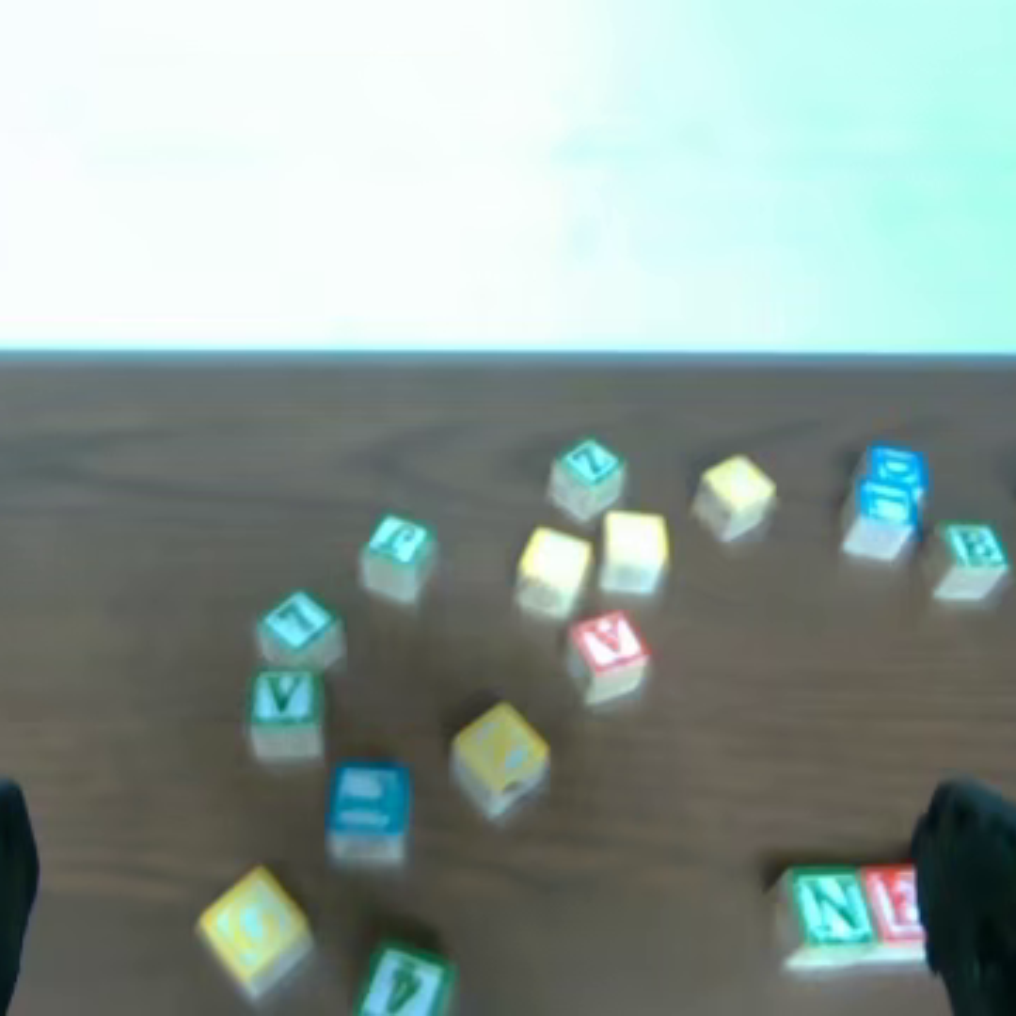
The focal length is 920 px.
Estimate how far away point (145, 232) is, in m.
0.544
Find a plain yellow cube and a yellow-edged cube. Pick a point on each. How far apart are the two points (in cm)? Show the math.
Plain yellow cube: at (633, 574), depth: about 47.6 cm
Yellow-edged cube: at (557, 554), depth: about 46.5 cm
Offset across the image: about 4.2 cm
Depth offset = 47.6 - 46.5 = 1.1 cm
Distance = sqrt(offset across the image^2 + depth offset^2) = sqrt(4.2^2 + 1.1^2) = 4.3 cm
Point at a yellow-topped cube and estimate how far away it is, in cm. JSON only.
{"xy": [255, 929], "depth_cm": 34.2}
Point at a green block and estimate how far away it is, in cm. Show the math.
Pixel: (286, 690)
Edges: (252, 698), (323, 698)
Size in pixels = 323 - 252 = 71 px
Actual size: about 3.1 cm
Distance = focal length * actual size / size in pixels = 920 * 3.1 / 71 = 40.2 cm
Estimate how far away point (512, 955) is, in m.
0.368
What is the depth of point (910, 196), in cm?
54.7
